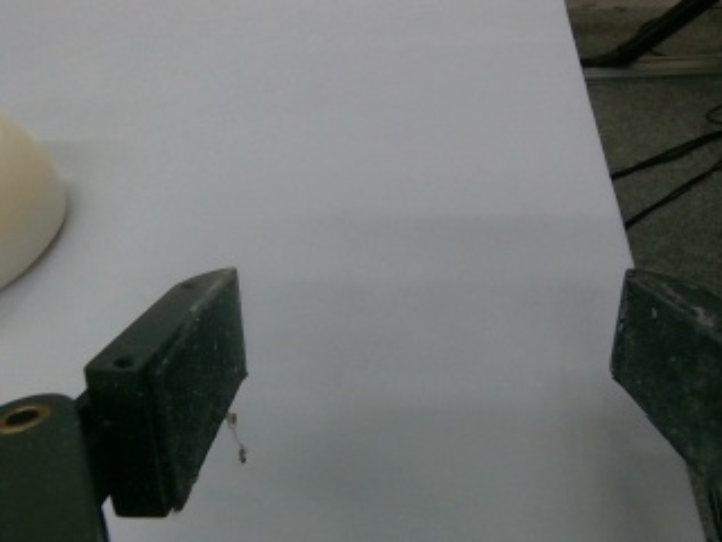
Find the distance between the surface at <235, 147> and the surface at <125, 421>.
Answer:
Approximately 0.135 m
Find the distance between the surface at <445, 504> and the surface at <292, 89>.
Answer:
Approximately 0.161 m
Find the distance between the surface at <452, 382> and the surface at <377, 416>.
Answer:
Approximately 0.020 m
